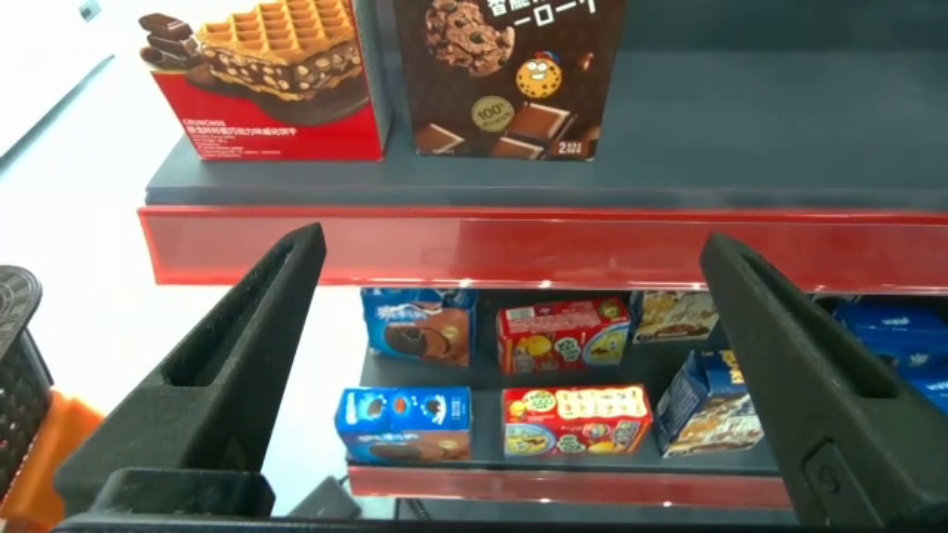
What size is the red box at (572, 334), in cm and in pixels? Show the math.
Actual size ≈ 14.5 cm
Endpoints: (497, 343), (628, 328)
Apparent size = √((628 - 497)² + (343 - 328)²) = 132 px
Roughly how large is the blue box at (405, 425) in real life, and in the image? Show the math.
Actual size ≈ 13.1 cm
Endpoints: (336, 425), (470, 425)
Apparent size = 470 - 336 = 134 px
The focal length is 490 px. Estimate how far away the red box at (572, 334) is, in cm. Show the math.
Distance = focal length × actual size / apparent size = 490 × 14.5 / 132 = 53.8 cm
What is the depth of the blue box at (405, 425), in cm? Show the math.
Distance = focal length × actual size / apparent size = 490 × 13.1 / 134 = 47.9 cm
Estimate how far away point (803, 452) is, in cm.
8.7
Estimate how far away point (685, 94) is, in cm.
27.2
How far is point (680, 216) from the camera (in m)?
0.220
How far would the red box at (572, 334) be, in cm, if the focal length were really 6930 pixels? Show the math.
Distance = focal length × actual size / apparent size = 6930 × 14.5 / 132 = 761.2 cm
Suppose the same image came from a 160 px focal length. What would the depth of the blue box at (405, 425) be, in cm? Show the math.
Distance = focal length × actual size / apparent size = 160 × 13.1 / 134 = 15.6 cm
